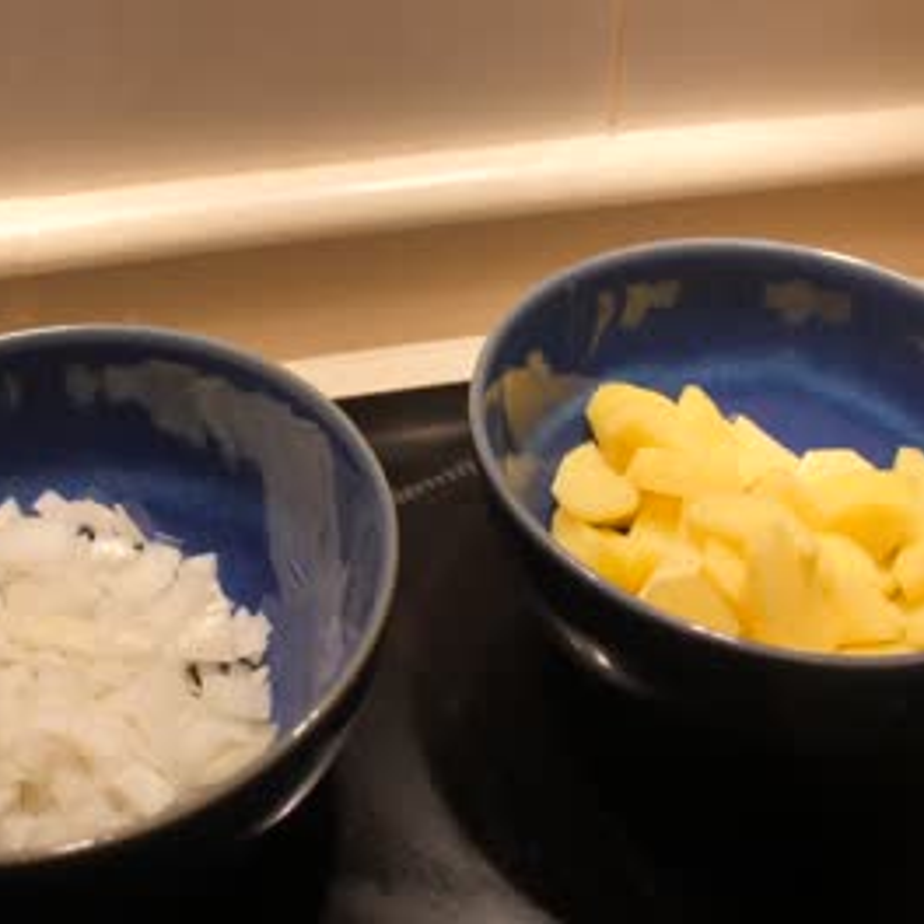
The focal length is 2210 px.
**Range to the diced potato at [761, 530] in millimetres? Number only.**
469

